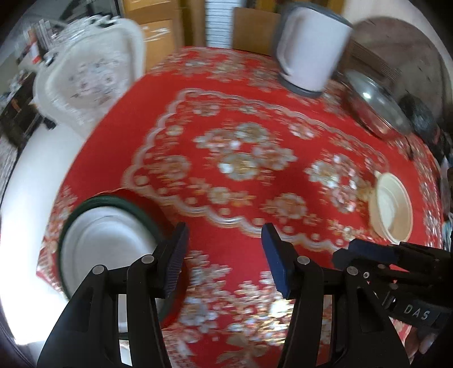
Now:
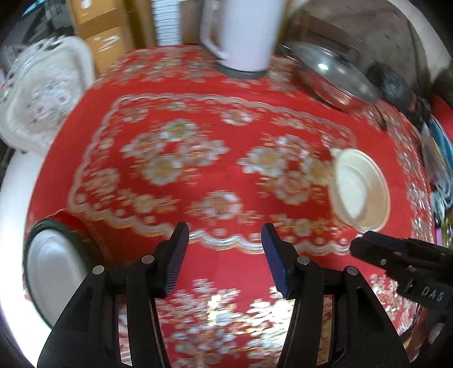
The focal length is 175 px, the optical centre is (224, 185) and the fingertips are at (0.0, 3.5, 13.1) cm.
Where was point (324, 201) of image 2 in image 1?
[364, 214]
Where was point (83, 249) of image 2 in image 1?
[159, 231]
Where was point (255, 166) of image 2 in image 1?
[318, 177]
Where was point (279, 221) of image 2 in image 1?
[333, 225]
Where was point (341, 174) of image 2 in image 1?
[380, 194]
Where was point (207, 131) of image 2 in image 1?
[278, 139]
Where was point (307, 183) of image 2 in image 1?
[354, 197]
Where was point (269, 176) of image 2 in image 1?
[327, 187]
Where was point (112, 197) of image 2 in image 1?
[182, 184]
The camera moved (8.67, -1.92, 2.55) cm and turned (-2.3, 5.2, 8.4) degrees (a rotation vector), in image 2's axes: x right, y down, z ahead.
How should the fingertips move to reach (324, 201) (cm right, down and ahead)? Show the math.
Match in image 1: (364, 214)
Lens distortion: too large to triangulate
Estimated depth ≈ 25.1 cm
Right of the camera ≈ 16.2 cm
Down from the camera ≈ 2.6 cm
Offset = (right, down, depth) - fingertips = (16.2, 2.6, 25.1) - (0.0, 3.5, 13.1) = (16.2, -0.9, 12.0) cm
Between the fingers? no
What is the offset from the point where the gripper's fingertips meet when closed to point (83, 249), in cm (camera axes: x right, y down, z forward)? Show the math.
Match in image 1: (159, 231)
Lens distortion: too large to triangulate
Estimated depth ≈ 13.9 cm
Right of the camera ≈ -15.8 cm
Down from the camera ≈ 7.1 cm
Offset = (right, down, depth) - fingertips = (-15.8, 7.1, 13.9) - (0.0, 3.5, 13.1) = (-15.8, 3.6, 0.8) cm
Between the fingers? no
